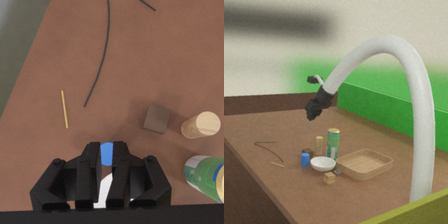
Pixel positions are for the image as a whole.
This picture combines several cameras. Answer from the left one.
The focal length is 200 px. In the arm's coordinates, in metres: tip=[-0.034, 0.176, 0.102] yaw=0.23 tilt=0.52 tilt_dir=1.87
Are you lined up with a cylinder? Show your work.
Cylinder: pixel (106, 153)
Where the gripper would land: (119, 153)
Gap right in the image ≈ -0.019 m
Gap up in the image ≈ -0.001 m
Image right, in the arm's axes = (cos(yaw), sin(yaw)) = (cos(0.23), sin(0.23)) = (0.974, 0.228)
Image up, in the arm's axes = (-sin(yaw), cos(yaw)) = (-0.228, 0.974)
Move = gap right × image right + gap up × image up = -0.019 × (0.974, 0.228) + (-0.001) × (-0.228, 0.974) = (-0.018, -0.005) m
Goal = tip + move = (-0.034, 0.176) + (-0.018, -0.005) = (-0.052, 0.171) m
Length of the move = √((-0.018)² + (-0.005)²) = 0.019 m
Lined up (within 0.02 m)? 0.019 < 0.02, so yes
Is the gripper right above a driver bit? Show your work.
Driver bit: pixel (64, 109)
Where the gripper would land: (119, 153)
Gap right in the image ≈ -0.096 m
Gap up in the image ≈ 0.078 m
Image right, in the arm's axes = (cos(yaw), sin(yaw)) = (cos(0.23), sin(0.23)) = (0.974, 0.228)
Image up, in the arm's axes = (-sin(yaw), cos(yaw)) = (-0.228, 0.974)
Move = gap right × image right + gap up × image up = -0.096 × (0.974, 0.228) + 0.078 × (-0.228, 0.974) = (-0.111, 0.054) m
Goal = tip + move = (-0.034, 0.176) + (-0.111, 0.054) = (-0.145, 0.230) m
Length of the move = √((-0.111)² + 0.054²) = 0.123 m
Lined up (within 0.02 m)? 0.123 ≥ 0.02, so no
